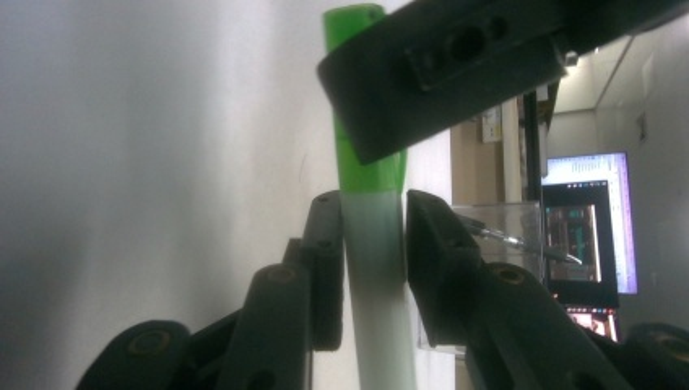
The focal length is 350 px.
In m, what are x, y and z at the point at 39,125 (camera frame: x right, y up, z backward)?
(-0.064, 0.015, -0.074)

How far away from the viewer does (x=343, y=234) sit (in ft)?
0.275

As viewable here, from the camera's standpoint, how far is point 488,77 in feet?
0.199

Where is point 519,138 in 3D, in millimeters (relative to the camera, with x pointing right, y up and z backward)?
(739, 236, -1484)

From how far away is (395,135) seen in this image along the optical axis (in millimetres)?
67

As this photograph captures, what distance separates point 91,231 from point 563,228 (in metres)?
2.032

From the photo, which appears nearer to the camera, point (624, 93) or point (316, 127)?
point (316, 127)

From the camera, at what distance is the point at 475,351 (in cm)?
6.5

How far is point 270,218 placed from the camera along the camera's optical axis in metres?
0.141

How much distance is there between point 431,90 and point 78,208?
0.081 meters

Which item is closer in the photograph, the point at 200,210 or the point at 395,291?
the point at 395,291

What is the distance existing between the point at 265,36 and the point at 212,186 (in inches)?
2.71

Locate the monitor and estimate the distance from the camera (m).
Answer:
(589, 236), 1.697 m

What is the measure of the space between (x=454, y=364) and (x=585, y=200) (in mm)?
1630

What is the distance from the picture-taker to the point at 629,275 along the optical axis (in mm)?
2936

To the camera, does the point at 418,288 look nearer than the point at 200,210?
Yes

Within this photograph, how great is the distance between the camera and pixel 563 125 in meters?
3.667

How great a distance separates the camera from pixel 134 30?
93mm
